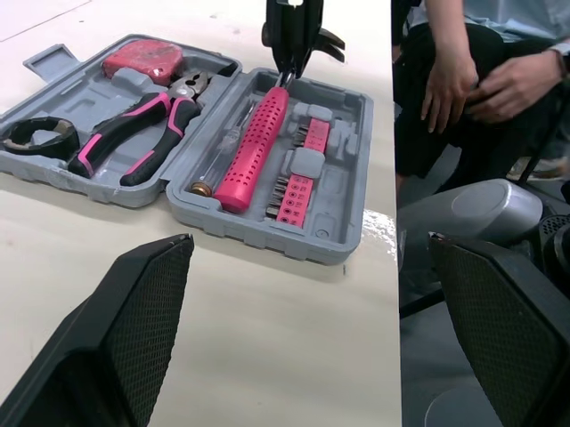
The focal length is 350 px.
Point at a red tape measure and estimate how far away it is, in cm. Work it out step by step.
Location: (143, 60)
Edge pixels: (108, 56), (182, 65)
Apparent size = √((182 − 108)² + (65 − 56)²) = 75 px
Real size ≈ 6.5 cm
Distance from the camera = focal length × real size / apparent size = 350 × 6.5 / 75 = 30.3 cm
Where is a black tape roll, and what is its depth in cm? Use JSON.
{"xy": [35, 135], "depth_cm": 24.5}
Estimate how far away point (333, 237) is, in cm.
22.2
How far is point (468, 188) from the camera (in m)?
0.399
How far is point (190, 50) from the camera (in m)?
0.349
